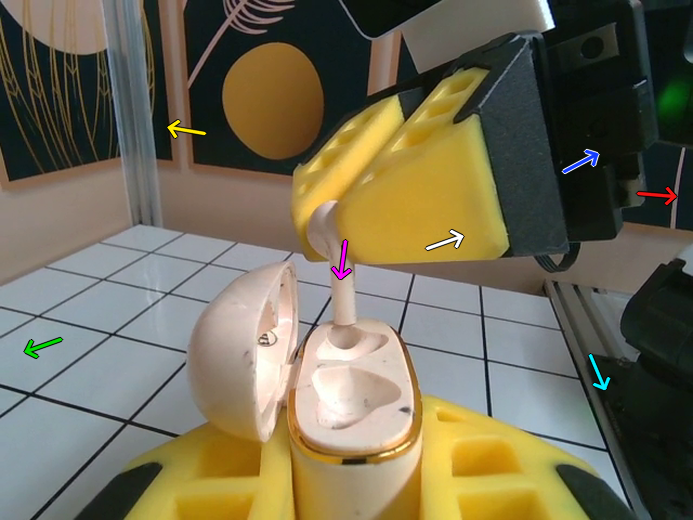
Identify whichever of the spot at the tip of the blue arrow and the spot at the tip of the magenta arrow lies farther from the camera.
spot at the tip of the blue arrow

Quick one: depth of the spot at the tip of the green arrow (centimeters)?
42.9

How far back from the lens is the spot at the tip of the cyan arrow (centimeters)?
43.2

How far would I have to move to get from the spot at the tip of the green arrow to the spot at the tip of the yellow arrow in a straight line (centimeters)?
46.6

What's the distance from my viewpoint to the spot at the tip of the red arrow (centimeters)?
59.6

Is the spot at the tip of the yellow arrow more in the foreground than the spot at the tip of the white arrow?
no

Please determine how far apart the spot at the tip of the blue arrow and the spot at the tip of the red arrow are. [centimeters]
61.1

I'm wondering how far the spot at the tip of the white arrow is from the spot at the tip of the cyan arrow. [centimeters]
43.0

